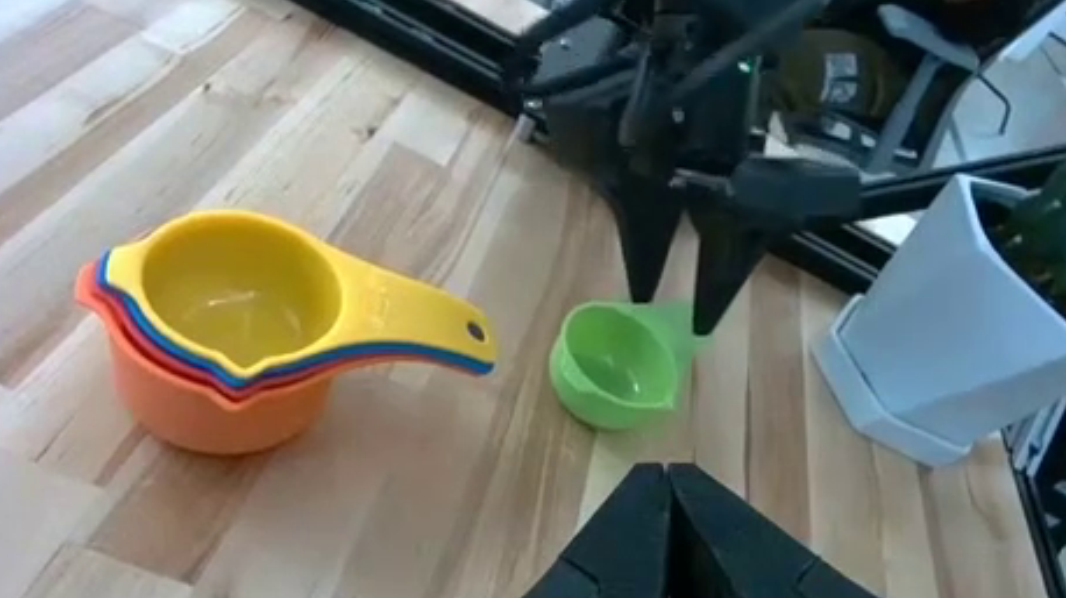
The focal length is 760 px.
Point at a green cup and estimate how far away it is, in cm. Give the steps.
Location: (627, 343)
Edges: (623, 303), (623, 429)
Span in the image = 429 - 303 = 126 px
True span: about 6.8 cm
Depth = focal length * true span / span in the image = 760 * 6.8 / 126 = 41.0 cm
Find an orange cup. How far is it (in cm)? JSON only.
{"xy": [212, 424], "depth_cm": 26.6}
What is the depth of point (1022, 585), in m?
0.47
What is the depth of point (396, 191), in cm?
43.1
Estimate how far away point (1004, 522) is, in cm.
50.4
